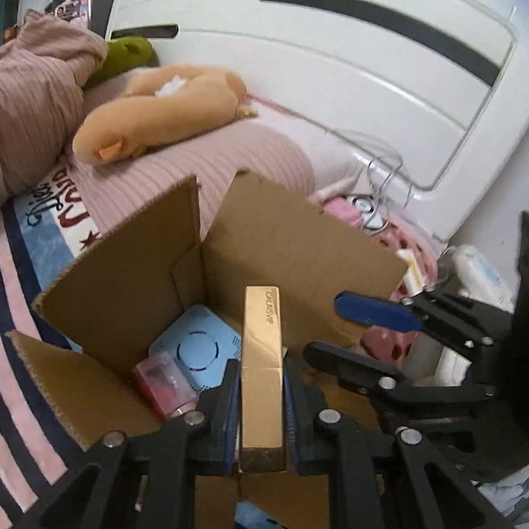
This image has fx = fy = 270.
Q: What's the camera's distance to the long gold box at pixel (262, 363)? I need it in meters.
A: 0.109 meters
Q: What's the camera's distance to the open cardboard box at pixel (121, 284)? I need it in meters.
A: 0.160 meters
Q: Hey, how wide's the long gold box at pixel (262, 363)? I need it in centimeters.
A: 1.7 centimeters
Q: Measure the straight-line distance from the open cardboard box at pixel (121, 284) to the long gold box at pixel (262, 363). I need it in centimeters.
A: 11.1 centimeters
